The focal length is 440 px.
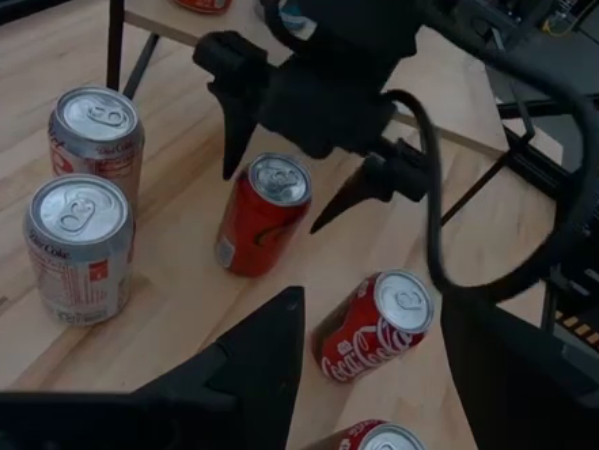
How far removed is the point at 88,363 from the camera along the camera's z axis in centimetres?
35.2

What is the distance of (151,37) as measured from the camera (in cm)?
57.5

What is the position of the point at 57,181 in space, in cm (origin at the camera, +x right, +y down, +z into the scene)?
(-15.4, -2.8, 29.3)

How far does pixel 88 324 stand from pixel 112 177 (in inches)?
4.61

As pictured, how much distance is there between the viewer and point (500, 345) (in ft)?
0.24

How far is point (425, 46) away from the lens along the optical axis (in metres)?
0.53

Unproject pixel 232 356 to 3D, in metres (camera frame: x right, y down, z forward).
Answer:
(-0.010, 0.020, 0.069)

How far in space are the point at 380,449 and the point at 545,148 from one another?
2.350 feet

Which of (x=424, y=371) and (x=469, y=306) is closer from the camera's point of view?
(x=469, y=306)

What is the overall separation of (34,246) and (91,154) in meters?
0.08

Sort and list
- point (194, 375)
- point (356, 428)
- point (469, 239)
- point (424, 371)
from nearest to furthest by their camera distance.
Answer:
point (194, 375), point (356, 428), point (424, 371), point (469, 239)

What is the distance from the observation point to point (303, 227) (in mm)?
497

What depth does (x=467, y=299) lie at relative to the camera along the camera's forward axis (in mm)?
92

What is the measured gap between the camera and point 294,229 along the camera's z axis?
1.244 ft

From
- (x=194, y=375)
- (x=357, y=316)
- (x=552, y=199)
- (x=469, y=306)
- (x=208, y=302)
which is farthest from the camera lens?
(x=552, y=199)

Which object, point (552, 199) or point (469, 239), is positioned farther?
point (552, 199)

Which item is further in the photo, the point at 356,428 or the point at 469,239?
the point at 469,239

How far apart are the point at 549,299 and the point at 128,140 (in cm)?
55.2

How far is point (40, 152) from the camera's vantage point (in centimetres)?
43.9

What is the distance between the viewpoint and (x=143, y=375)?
35.9 cm

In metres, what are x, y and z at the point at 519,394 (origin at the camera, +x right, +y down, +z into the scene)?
(0.035, 0.027, 0.067)

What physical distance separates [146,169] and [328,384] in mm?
283

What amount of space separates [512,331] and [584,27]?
4.88 meters
